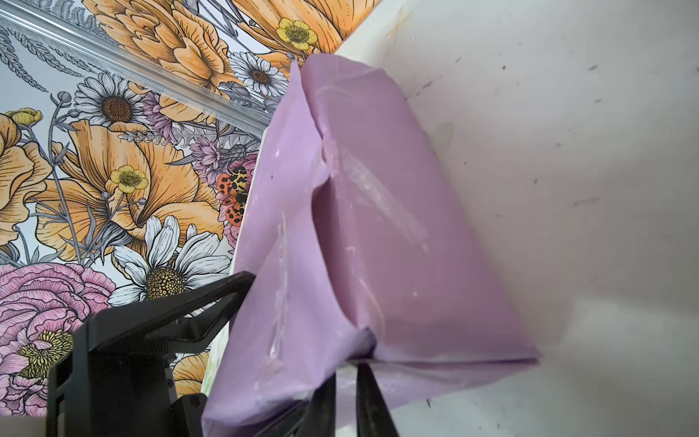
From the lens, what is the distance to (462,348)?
0.285 feet

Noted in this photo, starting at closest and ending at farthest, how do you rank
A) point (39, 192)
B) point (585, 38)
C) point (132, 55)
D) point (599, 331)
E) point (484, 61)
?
point (599, 331)
point (585, 38)
point (484, 61)
point (39, 192)
point (132, 55)

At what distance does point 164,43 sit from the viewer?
0.512m

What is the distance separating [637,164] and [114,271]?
0.805m

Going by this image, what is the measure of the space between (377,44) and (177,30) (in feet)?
1.366

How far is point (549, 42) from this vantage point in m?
0.122

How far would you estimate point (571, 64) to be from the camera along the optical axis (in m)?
0.112

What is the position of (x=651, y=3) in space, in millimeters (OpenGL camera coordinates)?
(104, 70, -97)

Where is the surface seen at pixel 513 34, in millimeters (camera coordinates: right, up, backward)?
(83, 87, -138)

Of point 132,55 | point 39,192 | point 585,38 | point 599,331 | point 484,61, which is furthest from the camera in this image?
point 132,55

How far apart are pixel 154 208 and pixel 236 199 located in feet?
0.612

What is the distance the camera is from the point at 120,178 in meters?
0.580

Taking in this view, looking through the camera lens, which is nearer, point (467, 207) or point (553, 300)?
point (553, 300)

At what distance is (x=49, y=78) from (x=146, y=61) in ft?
0.577

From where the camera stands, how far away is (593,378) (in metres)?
0.081

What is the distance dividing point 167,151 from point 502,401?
76.3 centimetres

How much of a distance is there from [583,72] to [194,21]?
54.0 centimetres

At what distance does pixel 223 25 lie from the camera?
0.429 m

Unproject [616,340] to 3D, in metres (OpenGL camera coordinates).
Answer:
(0.082, -0.035, -0.079)

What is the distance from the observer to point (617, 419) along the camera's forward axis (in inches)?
2.93

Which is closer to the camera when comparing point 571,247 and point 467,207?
point 571,247

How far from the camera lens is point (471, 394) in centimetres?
10.9

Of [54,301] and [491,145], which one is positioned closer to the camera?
[491,145]
